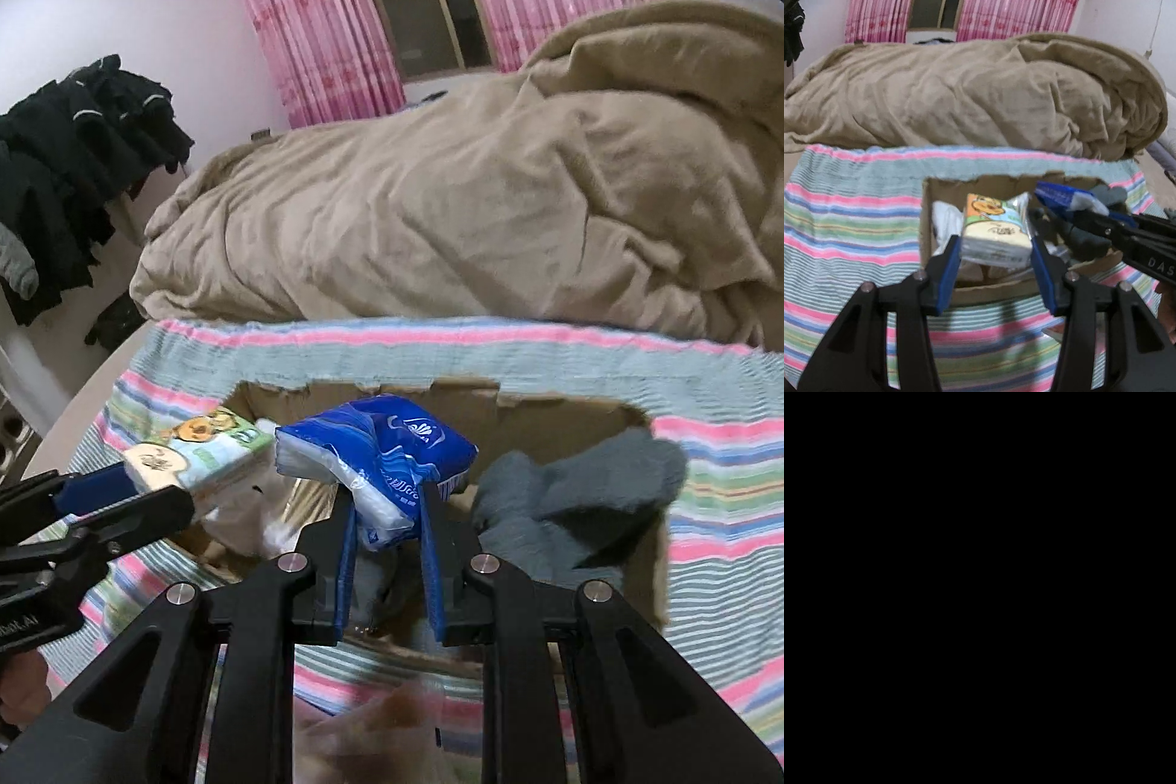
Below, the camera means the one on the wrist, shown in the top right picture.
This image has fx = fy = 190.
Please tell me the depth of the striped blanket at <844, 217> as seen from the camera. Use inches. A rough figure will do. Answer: 8
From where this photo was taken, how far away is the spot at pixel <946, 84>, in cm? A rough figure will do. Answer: 32
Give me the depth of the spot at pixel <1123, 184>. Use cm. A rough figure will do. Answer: 35
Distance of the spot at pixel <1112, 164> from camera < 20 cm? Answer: No.
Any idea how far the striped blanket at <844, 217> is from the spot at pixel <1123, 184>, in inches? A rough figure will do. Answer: 22
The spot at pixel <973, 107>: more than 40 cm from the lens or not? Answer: No.
